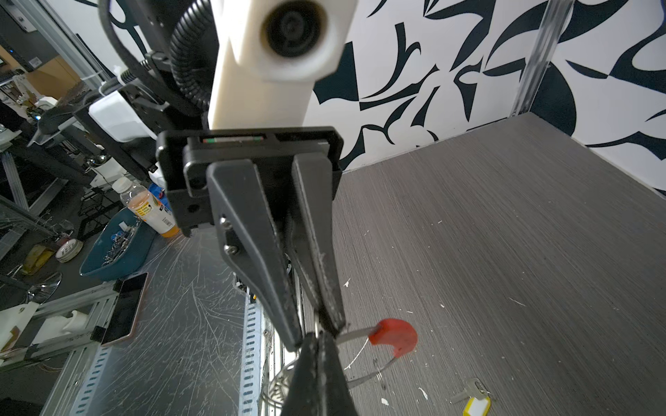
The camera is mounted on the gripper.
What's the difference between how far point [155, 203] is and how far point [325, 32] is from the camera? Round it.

58 cm

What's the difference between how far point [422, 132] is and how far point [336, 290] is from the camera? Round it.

63 cm

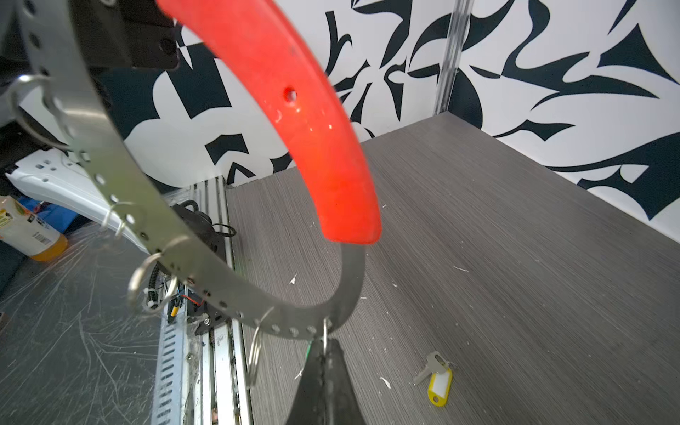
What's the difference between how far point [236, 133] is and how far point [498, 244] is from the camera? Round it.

20 cm

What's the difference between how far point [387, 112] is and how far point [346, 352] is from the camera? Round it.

41 cm

